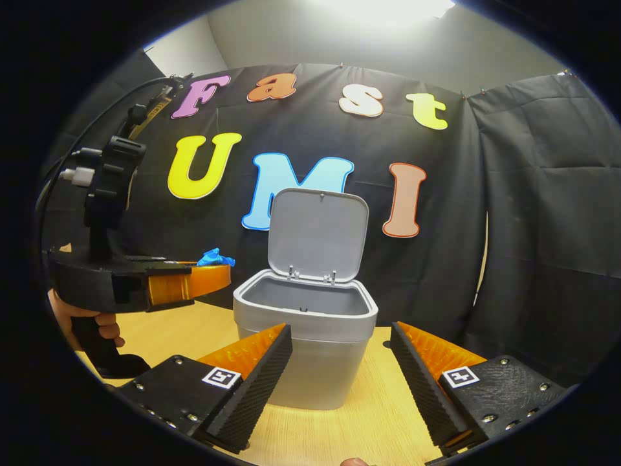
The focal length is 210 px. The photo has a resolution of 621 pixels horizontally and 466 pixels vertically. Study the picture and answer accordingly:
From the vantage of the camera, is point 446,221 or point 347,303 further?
point 446,221

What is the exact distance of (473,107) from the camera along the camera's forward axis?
0.582 m

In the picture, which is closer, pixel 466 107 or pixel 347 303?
pixel 347 303

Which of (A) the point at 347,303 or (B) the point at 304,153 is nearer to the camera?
(A) the point at 347,303

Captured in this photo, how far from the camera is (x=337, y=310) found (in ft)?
1.377

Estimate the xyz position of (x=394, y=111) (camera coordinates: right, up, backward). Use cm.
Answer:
(31.2, 56.4, -64.8)

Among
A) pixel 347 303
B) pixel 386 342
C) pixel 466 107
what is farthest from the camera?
pixel 466 107

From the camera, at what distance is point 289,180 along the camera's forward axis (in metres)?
0.642

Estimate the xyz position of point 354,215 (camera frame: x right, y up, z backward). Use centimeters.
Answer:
(8.3, 3.9, -38.7)

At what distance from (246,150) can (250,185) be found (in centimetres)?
15.3

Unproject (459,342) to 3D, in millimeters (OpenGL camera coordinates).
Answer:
(610, -535, -584)

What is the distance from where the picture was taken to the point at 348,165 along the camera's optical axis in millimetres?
630

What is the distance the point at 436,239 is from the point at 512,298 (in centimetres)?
39.3

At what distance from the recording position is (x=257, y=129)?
0.661 m

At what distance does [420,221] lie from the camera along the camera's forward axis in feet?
2.170

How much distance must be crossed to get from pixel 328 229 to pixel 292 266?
116 millimetres

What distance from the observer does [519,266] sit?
0.408 meters

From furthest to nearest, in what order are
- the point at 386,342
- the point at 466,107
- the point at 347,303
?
the point at 466,107 > the point at 386,342 > the point at 347,303

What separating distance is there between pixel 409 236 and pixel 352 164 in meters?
0.344

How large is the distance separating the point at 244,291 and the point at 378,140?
68.8 centimetres

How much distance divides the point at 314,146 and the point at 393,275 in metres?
0.584

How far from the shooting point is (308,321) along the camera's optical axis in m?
0.216

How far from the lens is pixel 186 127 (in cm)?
65.8
